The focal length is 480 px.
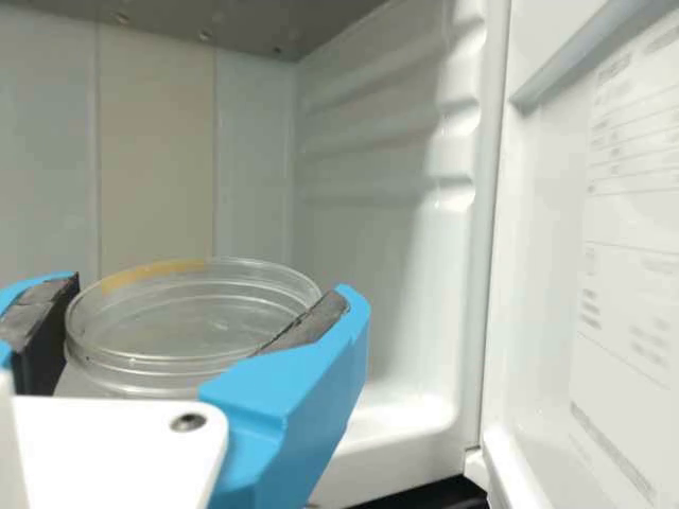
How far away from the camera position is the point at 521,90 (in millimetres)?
256

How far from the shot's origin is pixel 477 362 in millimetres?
285

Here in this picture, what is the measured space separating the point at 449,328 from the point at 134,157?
0.320 metres

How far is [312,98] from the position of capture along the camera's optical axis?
0.475 metres

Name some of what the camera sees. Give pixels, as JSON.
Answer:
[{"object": "dish", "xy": [174, 330]}]

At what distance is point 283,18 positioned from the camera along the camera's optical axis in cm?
41.1

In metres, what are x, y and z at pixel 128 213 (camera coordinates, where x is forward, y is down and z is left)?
(0.439, -0.037, 0.192)

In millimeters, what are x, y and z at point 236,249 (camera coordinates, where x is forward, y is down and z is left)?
(495, -4, 107)

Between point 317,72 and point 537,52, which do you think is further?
point 317,72

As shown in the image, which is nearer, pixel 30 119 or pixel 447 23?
pixel 447 23

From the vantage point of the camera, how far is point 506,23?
0.881ft

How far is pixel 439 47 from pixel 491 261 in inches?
5.40

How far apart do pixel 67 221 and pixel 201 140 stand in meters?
0.138

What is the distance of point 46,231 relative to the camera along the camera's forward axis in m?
0.415

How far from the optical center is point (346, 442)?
0.847 ft

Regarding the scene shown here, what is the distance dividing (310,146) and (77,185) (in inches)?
8.36

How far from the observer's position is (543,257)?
233mm
